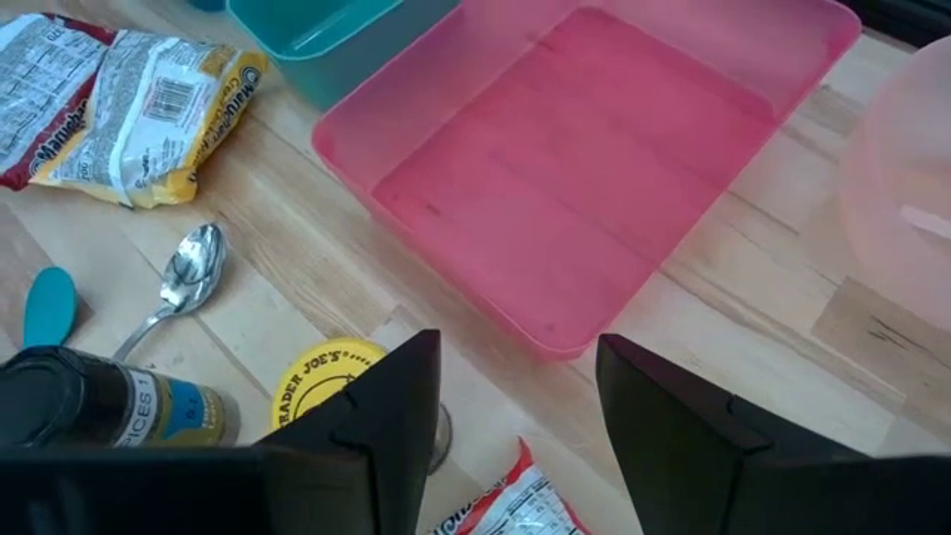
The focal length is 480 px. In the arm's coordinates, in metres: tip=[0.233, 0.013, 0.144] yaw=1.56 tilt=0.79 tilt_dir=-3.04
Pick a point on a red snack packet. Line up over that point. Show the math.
Red snack packet: at (54, 46)
Spot straight below the gripper: (531, 428)
Offset right in the image ≈ -0.333 m
Offset up in the image ≈ 0.261 m
Image right, in the arm's axes = (cos(yaw), sin(yaw)) = (cos(1.56), sin(1.56)) = (0.011, 1.000)
Image up, in the arm's axes = (-sin(yaw), cos(yaw)) = (-1.000, 0.011)
Move = offset right × image right + offset up × image up = -0.333 × (0.011, 1.000) + 0.261 × (-1.000, 0.011) = (-0.265, -0.330) m
New position = tip + move = (0.233, 0.013) + (-0.265, -0.330) = (-0.032, -0.317) m
Distance to move = √((-0.265)² + (-0.330)²) = 0.423 m
Lined up before the move (within 0.02 m)? 0.423 ≥ 0.02, so no
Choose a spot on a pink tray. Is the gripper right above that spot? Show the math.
Pink tray: at (546, 140)
Spot straight below the gripper: (531, 428)
Offset right in the image ≈ 0.017 m
Offset up in the image ≈ 0.184 m
Image right, in the arm's axes = (cos(yaw), sin(yaw)) = (cos(1.56), sin(1.56)) = (0.011, 1.000)
Image up, in the arm's axes = (-sin(yaw), cos(yaw)) = (-1.000, 0.011)
Move = offset right × image right + offset up × image up = 0.017 × (0.011, 1.000) + 0.184 × (-1.000, 0.011) = (-0.184, 0.019) m
New position = tip + move = (0.233, 0.013) + (-0.184, 0.019) = (0.049, 0.032) m
Distance to move = √((-0.184)² + 0.019²) = 0.185 m
Lined up (within 0.02 m)? 0.185 ≥ 0.02, so no
